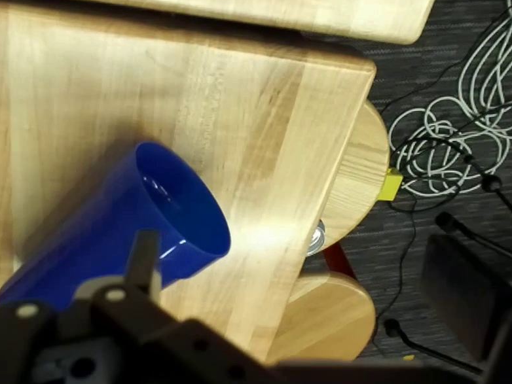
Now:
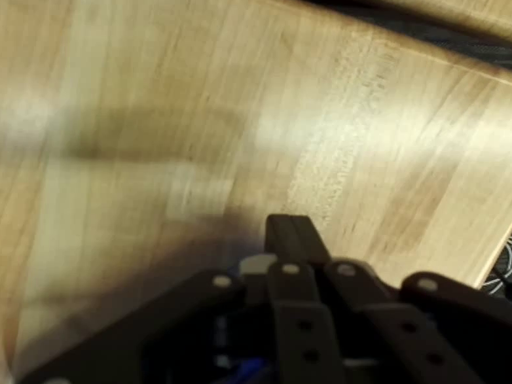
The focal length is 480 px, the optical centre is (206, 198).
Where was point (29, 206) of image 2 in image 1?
[5, 172]
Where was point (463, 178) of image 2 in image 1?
[294, 128]
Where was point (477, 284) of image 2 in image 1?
[321, 197]
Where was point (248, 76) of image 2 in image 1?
[129, 79]
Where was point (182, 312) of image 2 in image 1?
on the gripper
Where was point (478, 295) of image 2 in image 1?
on the gripper
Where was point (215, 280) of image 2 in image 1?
on the gripper
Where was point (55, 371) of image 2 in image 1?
on the gripper
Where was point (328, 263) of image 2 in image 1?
on the gripper
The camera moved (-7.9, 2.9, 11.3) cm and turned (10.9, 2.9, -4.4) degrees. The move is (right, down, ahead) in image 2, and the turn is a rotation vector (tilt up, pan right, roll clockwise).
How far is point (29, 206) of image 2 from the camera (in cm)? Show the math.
Same point in image 1: (5, 172)
Lens distortion: small
Corrected for the turn = (5, 172) rotated by (-10.9, -2.9, 4.4) degrees = (-26, 247)
Shift in x = -26 − 29 = -55 px
Pixels from centre = -26 − 206 = -232 px
Depth = (focal length × move right − pixels from centre × move ahead) / shift = (480 × (-7.9) − (-232) × 11.3) / (-55) = (-3792 − (-2621.6)) / (-55) = -1170.4 / (-55) = 21.3 cm
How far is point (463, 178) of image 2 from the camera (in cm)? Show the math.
Same point in image 1: (294, 128)
Lens distortion: small
Corrected for the turn = (294, 128) rotated by (-10.9, -2.9, 4.4) degrees = (270, 226)
Shift in x = 270 − 463 = -193 px
Pixels from centre = 270 − 206 = 64 px
Depth = (focal length × move right − pixels from centre × move ahead) / shift = (480 × (-7.9) − 64 × 11.3) / (-193) = (-3792 − 723.2) / (-193) = -4515.2 / (-193) = 23.4 cm
